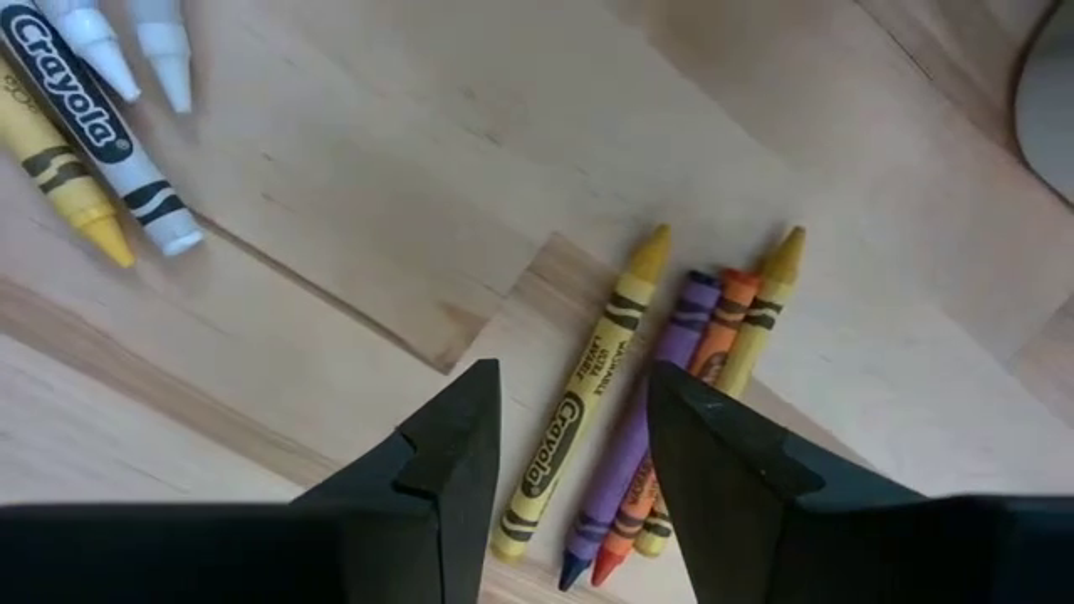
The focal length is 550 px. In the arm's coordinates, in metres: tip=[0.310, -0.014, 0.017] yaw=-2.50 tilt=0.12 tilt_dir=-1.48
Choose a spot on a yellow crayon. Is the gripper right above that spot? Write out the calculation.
Yellow crayon: pixel (616, 326)
Spot straight below the gripper: (572, 348)
Gap right in the picture ≈ 0.010 m
Gap up in the picture ≈ 0.007 m
Picture right, in the arm's axes = (cos(yaw), sin(yaw)) = (cos(-2.50), sin(-2.50)) = (-0.801, -0.598)
Picture up, in the arm's axes = (-sin(yaw), cos(yaw)) = (0.598, -0.801)
Move = gap right · picture right + gap up · picture up = 0.010 · (-0.801, -0.598) + 0.007 · (0.598, -0.801) = (-0.004, -0.012) m
Goal = tip + move = (0.310, -0.014) + (-0.004, -0.012) = (0.306, -0.026) m
Distance to move = √((-0.004)² + (-0.012)²) = 0.013 m
Lined up (within 0.02 m)? 0.013 < 0.02, so yes
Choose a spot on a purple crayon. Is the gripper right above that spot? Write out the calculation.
Purple crayon: pixel (698, 296)
Spot straight below the gripper: (572, 348)
Gap right in the picture ≈ 0.030 m
Gap up in the picture ≈ 0.014 m
Picture right, in the arm's axes = (cos(yaw), sin(yaw)) = (cos(-2.50), sin(-2.50)) = (-0.801, -0.598)
Picture up, in the arm's axes = (-sin(yaw), cos(yaw)) = (0.598, -0.801)
Move = gap right · picture right + gap up · picture up = 0.030 · (-0.801, -0.598) + 0.014 · (0.598, -0.801) = (-0.016, -0.029) m
Goal = tip + move = (0.310, -0.014) + (-0.016, -0.029) = (0.294, -0.043) m
Distance to move = √((-0.016)² + (-0.029)²) = 0.033 m
Lined up (within 0.02 m)? 0.033 ≥ 0.02, so no
